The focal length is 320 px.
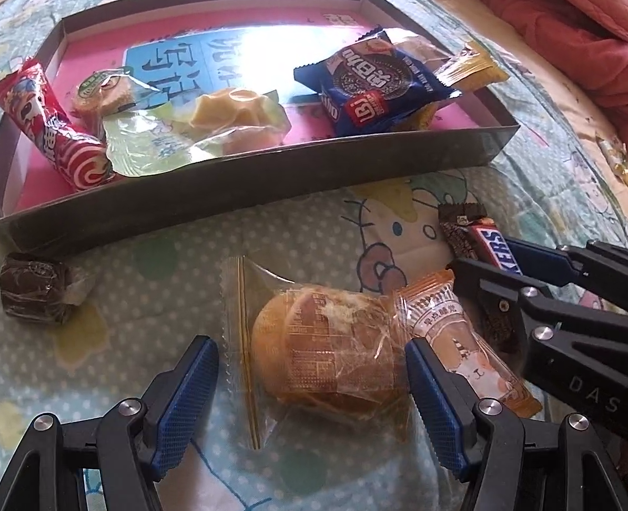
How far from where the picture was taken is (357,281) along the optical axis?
139 mm

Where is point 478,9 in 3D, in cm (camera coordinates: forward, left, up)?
(45.0, -33.1, 49.4)

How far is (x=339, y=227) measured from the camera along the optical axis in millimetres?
148

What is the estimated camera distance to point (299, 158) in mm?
127

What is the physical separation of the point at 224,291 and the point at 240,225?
31mm

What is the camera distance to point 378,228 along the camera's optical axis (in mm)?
153

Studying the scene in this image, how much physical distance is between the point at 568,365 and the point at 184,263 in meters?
0.144

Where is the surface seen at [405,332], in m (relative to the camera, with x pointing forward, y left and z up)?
(0.115, -0.034, -0.029)

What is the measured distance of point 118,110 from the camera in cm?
13.2

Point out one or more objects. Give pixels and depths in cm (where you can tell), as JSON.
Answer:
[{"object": "clear packet", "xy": [325, 359]}, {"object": "grey tray", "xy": [241, 190], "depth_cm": 13.2}, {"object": "dark wrapped candy", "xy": [37, 293], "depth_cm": 8.7}, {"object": "red quilt", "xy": [557, 1]}, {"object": "orange biscuit packet", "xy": [462, 349], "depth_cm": 11.5}]

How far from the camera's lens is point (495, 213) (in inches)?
6.95

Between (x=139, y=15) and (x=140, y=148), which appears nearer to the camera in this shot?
(x=140, y=148)

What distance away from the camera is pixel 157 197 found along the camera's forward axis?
11.4 cm

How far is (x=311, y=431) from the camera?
4.18 inches

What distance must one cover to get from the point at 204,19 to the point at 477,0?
2.202 ft

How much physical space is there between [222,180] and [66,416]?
0.113m

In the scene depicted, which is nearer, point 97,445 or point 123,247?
point 97,445

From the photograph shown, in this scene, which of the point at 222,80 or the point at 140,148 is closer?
the point at 140,148
